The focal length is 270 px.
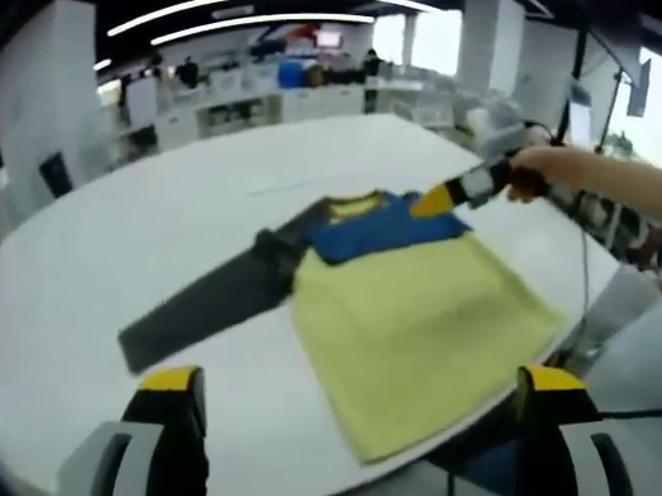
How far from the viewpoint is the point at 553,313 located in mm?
313

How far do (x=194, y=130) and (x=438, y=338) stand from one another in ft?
8.027

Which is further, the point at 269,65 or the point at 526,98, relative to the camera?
the point at 526,98

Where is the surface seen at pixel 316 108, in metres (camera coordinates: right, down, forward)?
(-0.159, -1.283, 2.262)

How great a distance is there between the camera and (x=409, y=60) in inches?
178.98

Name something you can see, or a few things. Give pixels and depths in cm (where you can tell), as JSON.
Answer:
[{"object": "shirt", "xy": [411, 314], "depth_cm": 33.9}, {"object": "white round table", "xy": [93, 263]}]

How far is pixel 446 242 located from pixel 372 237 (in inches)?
5.32

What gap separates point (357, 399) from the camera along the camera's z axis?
0.255m

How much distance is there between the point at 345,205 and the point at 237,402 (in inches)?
16.11

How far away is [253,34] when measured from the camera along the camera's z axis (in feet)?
14.241

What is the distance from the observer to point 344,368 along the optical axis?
28.6 cm

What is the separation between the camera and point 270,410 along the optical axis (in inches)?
9.78

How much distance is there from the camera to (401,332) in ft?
1.046

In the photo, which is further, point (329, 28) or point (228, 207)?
point (329, 28)

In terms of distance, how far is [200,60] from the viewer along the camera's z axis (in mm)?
4365

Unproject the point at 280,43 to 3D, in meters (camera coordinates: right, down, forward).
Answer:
(-1.198, -4.349, 4.503)

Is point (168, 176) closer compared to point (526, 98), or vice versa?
point (168, 176)

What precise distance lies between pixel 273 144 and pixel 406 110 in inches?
66.33
